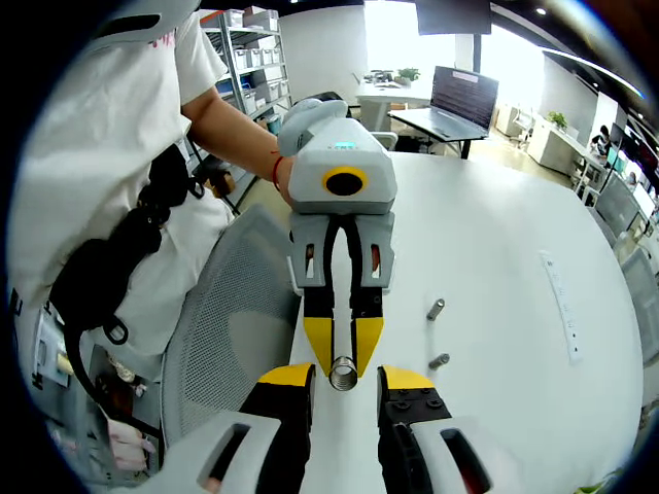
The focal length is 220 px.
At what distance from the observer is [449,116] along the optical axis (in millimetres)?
696

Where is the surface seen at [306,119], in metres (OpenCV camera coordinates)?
(-0.022, -0.091, 0.117)

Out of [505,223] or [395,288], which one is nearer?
[395,288]

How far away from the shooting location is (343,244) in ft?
1.468

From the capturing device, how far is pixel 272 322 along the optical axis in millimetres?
352

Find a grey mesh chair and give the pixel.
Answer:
(233,319)

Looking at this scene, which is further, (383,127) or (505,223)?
(383,127)

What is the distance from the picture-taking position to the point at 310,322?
148 millimetres

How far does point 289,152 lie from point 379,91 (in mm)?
2280

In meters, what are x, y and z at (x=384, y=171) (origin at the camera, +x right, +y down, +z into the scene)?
(0.025, -0.052, 0.116)

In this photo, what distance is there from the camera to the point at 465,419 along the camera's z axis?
0.050 metres

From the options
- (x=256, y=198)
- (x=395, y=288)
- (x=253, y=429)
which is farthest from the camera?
(x=256, y=198)

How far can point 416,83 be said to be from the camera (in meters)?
2.193

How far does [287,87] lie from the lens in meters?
2.413

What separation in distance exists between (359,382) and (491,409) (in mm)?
227

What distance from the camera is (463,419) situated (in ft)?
0.167

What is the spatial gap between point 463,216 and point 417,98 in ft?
5.615

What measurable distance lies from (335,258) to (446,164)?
53.4 centimetres
